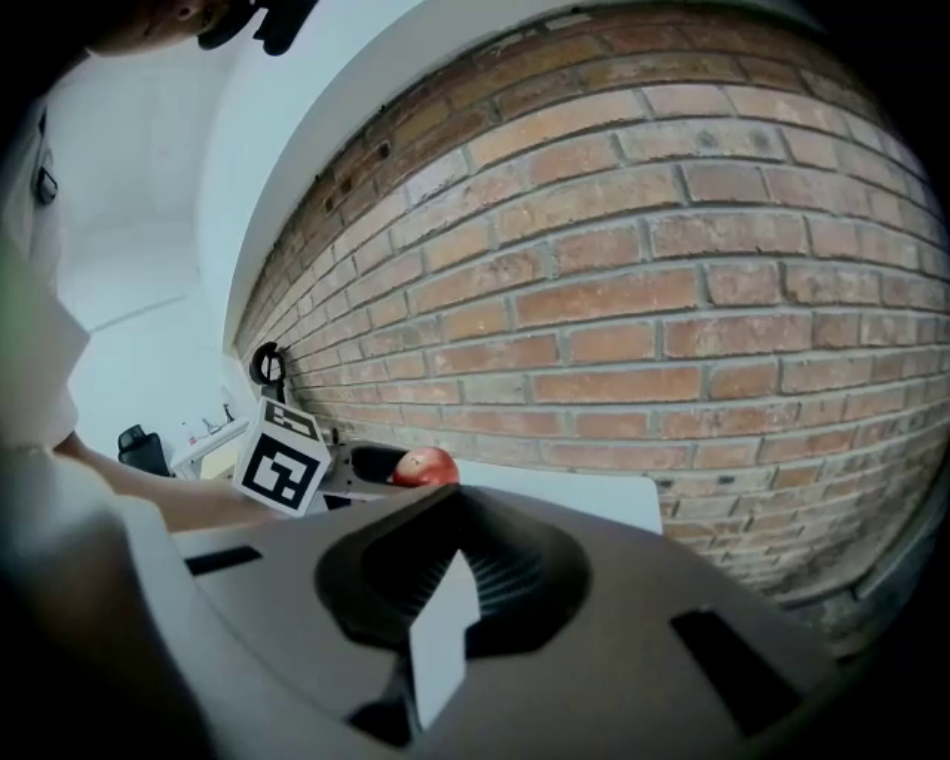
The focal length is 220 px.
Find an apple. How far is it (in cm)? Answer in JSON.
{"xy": [426, 468], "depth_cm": 23.8}
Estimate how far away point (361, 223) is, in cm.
35.5
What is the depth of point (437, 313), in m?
0.359
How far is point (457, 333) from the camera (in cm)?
35.1
